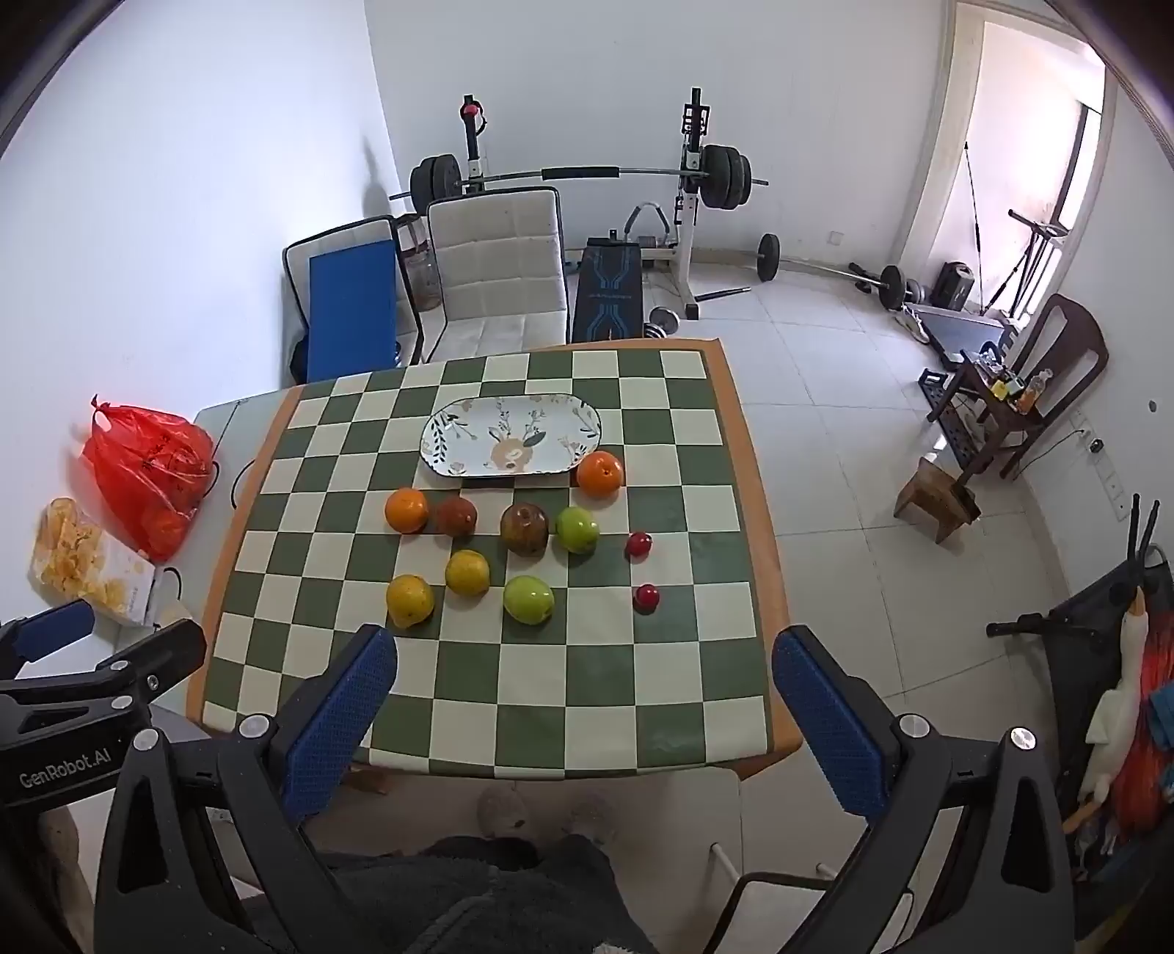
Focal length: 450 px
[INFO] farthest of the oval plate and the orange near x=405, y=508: the oval plate
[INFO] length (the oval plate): 27.7 cm
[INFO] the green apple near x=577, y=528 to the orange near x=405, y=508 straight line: 23.4 cm
